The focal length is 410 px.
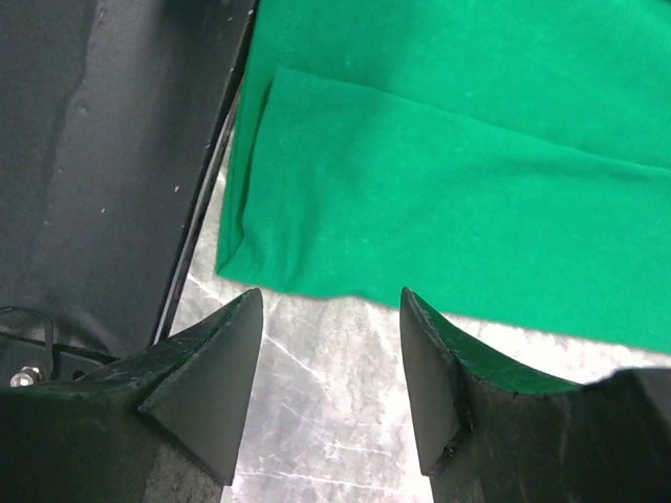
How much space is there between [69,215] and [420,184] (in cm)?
17.4

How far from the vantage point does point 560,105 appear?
22.1cm

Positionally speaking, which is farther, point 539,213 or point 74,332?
point 539,213

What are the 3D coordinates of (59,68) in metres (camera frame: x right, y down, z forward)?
(-0.130, -0.083, 0.186)

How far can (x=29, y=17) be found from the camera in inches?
7.16

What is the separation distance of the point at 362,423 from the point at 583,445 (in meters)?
0.21

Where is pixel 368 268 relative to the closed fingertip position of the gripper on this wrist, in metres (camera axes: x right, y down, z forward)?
(0.018, -0.008, 0.071)

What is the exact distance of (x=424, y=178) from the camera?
21.7 cm

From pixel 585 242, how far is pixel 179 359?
0.23m

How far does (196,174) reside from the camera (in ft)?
0.67

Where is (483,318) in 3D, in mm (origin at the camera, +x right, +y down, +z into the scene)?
(79, 39, 233)

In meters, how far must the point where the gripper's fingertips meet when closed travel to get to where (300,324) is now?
0.08

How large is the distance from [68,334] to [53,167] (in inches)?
3.24

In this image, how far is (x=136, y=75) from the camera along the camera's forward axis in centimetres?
19.2

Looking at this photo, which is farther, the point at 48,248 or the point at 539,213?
the point at 539,213

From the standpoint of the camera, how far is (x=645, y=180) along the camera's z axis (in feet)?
0.77

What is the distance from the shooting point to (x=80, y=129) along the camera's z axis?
0.19m

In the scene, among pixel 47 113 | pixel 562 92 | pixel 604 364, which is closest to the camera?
pixel 47 113

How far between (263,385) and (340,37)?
0.18 meters

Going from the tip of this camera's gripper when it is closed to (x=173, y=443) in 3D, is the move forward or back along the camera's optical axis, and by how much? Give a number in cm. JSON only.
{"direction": "back", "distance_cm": 7.5}

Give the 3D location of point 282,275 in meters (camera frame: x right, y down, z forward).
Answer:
(-0.032, 0.013, 0.214)

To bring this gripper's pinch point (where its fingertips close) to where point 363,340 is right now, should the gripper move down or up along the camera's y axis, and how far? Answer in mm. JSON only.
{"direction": "down", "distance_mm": 31}

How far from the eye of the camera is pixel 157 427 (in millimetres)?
68

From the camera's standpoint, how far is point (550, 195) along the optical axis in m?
0.23

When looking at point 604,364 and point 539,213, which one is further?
point 604,364

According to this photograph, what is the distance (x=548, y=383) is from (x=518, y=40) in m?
0.20

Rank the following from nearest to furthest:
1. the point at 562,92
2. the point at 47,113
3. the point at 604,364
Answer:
the point at 47,113 → the point at 562,92 → the point at 604,364
